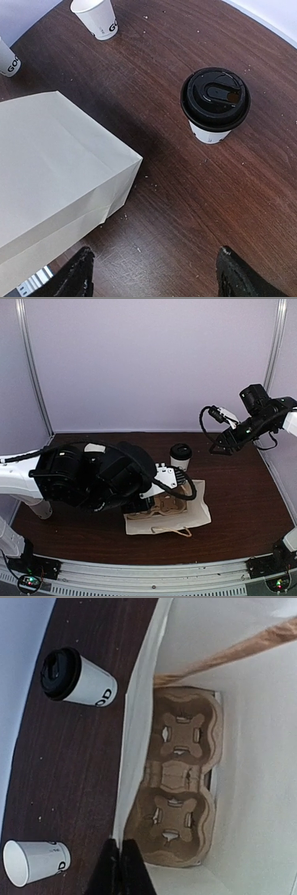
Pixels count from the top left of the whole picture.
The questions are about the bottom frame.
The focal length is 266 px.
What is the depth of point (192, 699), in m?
0.316
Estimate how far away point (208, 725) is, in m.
0.306
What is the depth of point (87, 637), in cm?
57.0
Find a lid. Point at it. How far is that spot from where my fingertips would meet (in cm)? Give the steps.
Where the fingertips would meet: pixel (120, 851), depth ≈ 9.3 cm
Lid: pixel (61, 673), depth ≈ 38.9 cm
Forward = object depth − fingertip depth = 38.9 − 9.3 = 29.6 cm
Right of the fingertips ≈ -8.5 cm
Down from the fingertips ≈ -11.1 cm
Distance = √(forward² + right² + down²) = √(29.6² + (-8.5)² + (-11.1)²) = 32.7 cm
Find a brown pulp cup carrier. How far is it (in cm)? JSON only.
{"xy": [178, 776], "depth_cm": 29.7}
